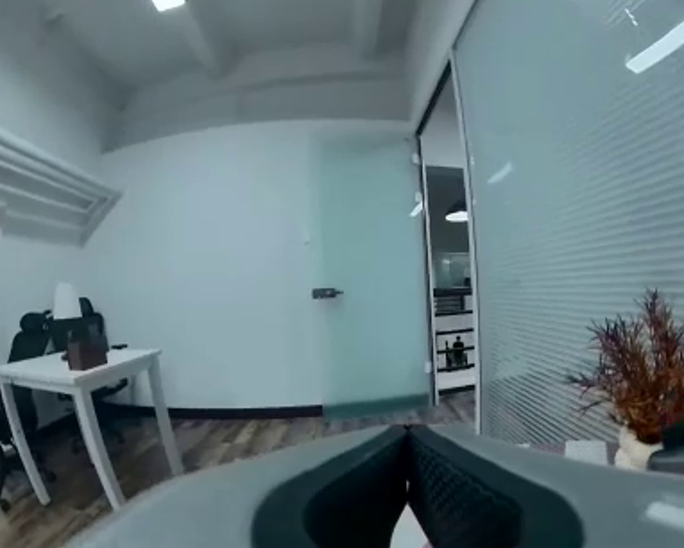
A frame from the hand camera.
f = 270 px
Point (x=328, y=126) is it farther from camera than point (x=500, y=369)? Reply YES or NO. YES.
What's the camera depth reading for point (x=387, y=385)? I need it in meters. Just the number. 2.03
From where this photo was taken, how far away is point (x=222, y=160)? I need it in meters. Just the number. 2.30
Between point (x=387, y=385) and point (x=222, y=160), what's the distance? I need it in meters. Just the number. 2.36
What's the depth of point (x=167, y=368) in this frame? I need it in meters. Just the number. 2.20
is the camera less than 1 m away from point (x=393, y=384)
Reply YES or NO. NO.
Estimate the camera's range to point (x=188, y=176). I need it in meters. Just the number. 2.31
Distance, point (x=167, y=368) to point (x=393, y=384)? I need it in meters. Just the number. 1.95
